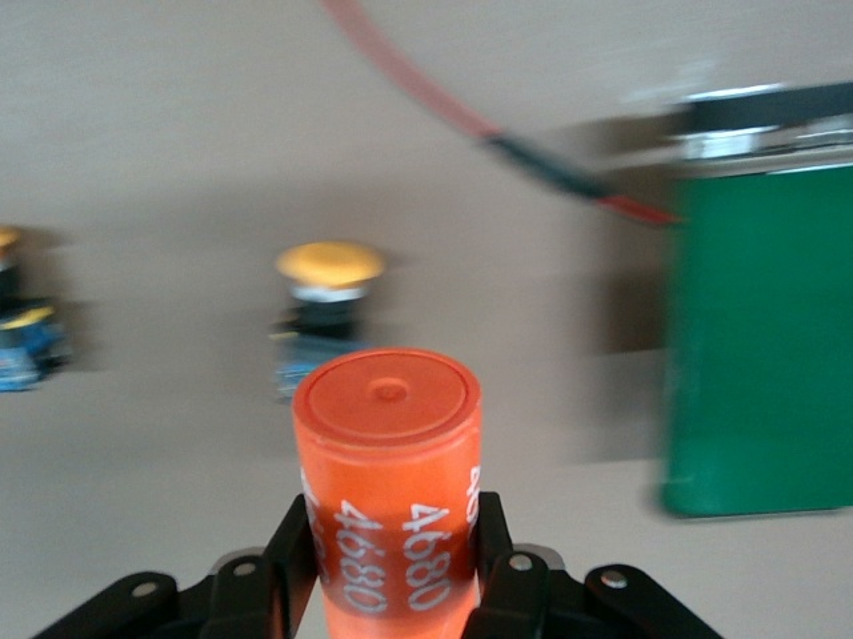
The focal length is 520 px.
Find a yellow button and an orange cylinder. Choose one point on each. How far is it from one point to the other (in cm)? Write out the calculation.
Yellow button: pixel (329, 265), depth ≈ 23.1 cm
Orange cylinder: pixel (387, 418), depth ≈ 11.2 cm
Offset across the image ≈ 5.9 cm
Depth offset = 23.1 − 11.2 = 11.9 cm
Total distance = √(offset across the image² + depth offset²) = √(5.9² + 11.9²) = 13.3 cm
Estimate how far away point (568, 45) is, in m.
0.22
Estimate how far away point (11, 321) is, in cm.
24.6
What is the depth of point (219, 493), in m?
0.32
